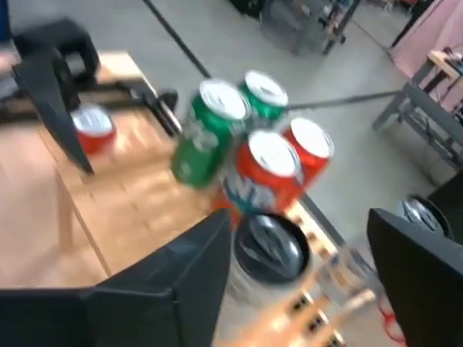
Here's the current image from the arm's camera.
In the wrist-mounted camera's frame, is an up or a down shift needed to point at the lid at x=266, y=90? up
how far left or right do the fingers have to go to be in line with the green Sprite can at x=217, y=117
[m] left by 0.07
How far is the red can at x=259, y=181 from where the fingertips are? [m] 0.18
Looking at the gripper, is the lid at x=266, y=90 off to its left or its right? left
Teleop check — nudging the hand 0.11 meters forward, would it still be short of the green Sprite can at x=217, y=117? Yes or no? Yes.
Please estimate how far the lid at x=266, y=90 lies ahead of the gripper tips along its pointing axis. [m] 0.28
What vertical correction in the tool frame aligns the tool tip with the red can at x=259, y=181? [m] down by 0.06
